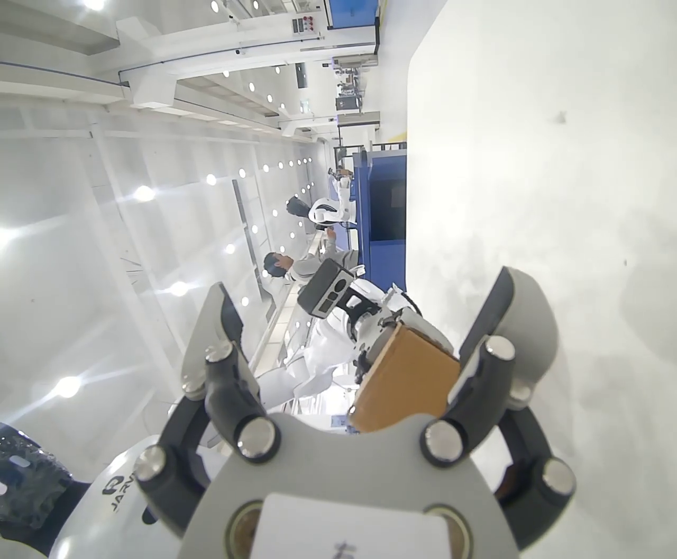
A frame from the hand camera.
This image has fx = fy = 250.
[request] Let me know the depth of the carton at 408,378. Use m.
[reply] 0.19 metres
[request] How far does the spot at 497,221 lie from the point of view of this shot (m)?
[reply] 0.27 metres
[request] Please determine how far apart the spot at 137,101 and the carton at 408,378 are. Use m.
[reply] 5.23 metres
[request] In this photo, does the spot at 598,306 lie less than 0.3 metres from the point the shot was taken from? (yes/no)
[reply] yes
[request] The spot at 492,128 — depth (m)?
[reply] 0.26 metres
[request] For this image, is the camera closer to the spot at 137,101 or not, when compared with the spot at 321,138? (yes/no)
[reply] yes
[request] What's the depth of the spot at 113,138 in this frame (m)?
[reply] 3.42 metres
